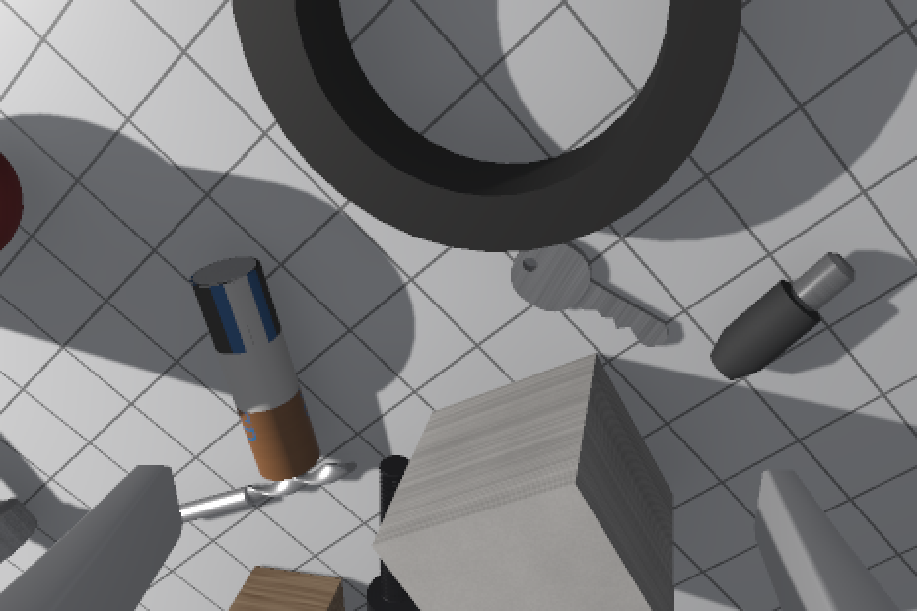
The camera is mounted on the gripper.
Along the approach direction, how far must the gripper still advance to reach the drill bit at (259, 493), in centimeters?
Around 10.6 centimeters to go.
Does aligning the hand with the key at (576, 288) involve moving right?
Yep
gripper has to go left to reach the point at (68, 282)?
Yep
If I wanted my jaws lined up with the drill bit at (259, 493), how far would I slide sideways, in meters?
0.080 meters left to line up with the drill bit at (259, 493).
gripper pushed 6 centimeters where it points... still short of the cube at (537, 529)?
Nope
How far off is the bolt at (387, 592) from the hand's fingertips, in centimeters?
My estimate: 15.1 centimeters.
